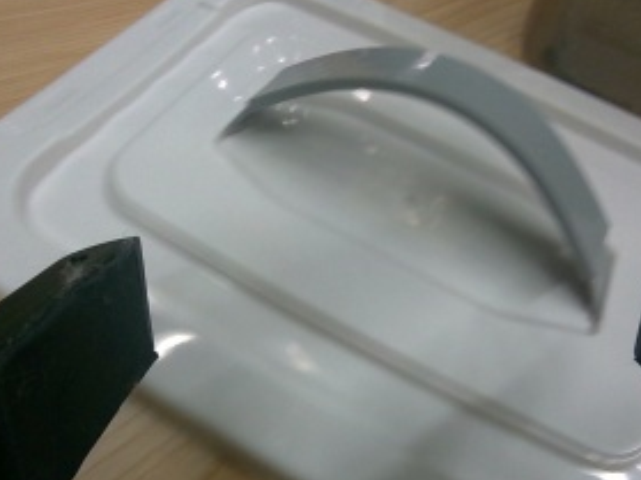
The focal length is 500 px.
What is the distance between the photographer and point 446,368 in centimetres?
13.2

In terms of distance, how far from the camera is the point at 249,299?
0.141m

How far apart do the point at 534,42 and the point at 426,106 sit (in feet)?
0.270

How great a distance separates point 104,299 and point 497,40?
0.677 ft

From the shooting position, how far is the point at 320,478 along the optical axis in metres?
0.115

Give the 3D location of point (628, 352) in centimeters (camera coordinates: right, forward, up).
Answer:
(8.8, 13.8, -3.2)

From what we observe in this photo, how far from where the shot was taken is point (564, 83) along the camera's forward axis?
193 millimetres

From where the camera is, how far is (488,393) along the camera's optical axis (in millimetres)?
129

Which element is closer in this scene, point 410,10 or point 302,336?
point 302,336

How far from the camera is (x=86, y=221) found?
145 mm

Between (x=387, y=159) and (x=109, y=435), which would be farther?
(x=387, y=159)

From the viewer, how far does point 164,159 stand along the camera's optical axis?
161mm

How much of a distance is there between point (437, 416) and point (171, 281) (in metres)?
0.079

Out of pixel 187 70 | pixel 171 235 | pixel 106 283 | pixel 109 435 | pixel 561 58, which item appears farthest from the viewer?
pixel 561 58

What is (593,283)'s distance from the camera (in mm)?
146

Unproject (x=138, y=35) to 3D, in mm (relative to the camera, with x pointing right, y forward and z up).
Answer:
(-68, 191, 77)

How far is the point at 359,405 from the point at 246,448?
29 millimetres

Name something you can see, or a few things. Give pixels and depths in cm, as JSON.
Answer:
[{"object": "lid", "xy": [205, 148], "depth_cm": 16.4}]
